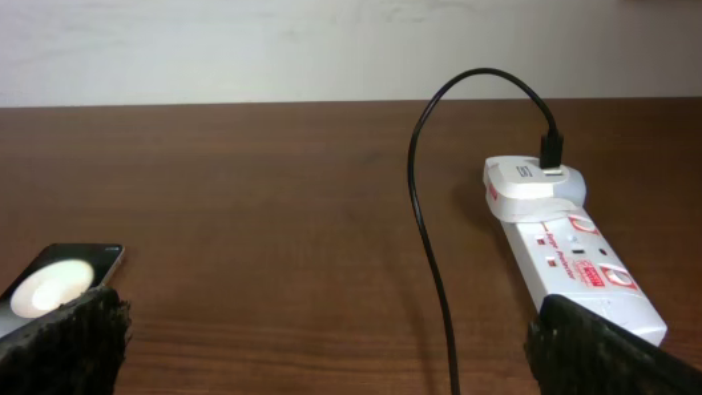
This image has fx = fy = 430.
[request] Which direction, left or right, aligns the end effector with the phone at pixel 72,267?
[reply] Left
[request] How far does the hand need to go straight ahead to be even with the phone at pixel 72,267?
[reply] 20.1 cm
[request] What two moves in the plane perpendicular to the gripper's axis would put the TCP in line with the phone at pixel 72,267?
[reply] Left 20.9 cm; down 15.3 cm
